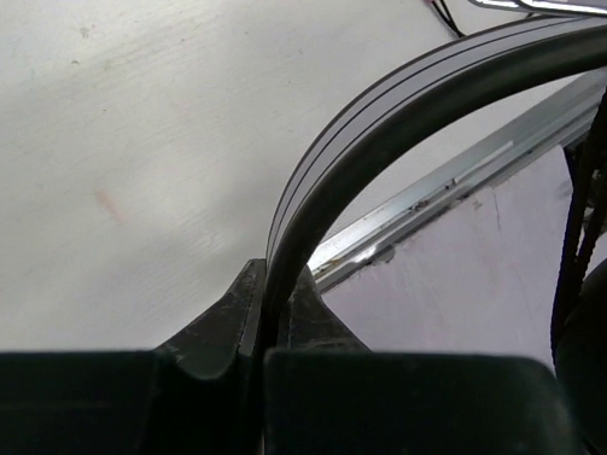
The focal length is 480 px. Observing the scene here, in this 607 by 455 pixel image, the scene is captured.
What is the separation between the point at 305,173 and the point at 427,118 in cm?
3.9

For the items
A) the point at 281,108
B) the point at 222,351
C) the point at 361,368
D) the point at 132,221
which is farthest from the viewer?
the point at 281,108

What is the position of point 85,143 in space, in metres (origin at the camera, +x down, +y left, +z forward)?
(-0.054, 0.139, 0.297)

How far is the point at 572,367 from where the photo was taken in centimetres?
16.9

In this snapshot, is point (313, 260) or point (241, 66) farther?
point (313, 260)

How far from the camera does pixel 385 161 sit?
3.62 inches

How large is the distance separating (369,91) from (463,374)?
0.325ft

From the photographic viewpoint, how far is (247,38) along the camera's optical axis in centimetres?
32.7

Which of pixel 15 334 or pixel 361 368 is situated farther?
pixel 15 334

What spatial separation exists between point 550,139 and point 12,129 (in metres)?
0.44

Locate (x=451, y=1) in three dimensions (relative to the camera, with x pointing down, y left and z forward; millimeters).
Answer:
(-185, -122, 384)

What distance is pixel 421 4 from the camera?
0.38m

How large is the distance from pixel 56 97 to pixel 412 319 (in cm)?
31.9

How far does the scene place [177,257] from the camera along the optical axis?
33.0 cm

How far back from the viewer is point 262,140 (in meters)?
0.34

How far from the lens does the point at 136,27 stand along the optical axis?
0.981 ft

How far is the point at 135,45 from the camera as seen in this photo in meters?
0.30

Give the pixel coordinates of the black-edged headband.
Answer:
[403,94]
